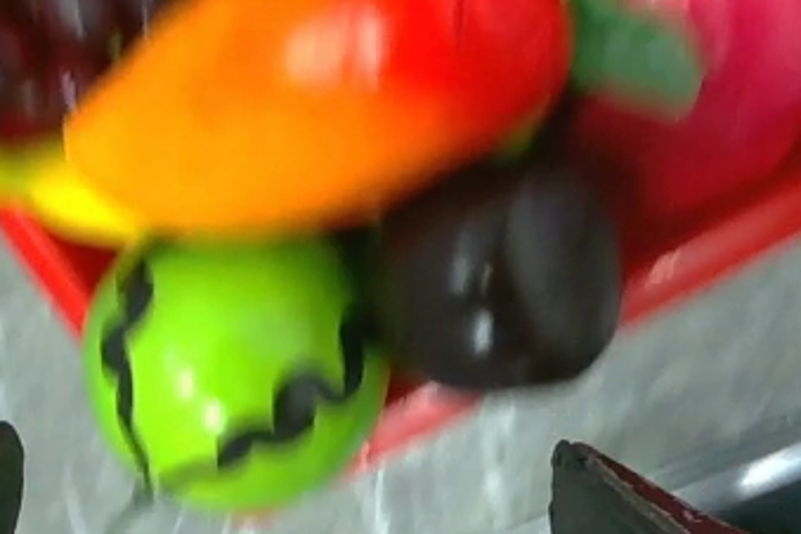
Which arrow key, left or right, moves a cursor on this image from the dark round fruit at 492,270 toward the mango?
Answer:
left
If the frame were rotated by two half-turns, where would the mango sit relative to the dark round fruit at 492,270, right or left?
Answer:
left
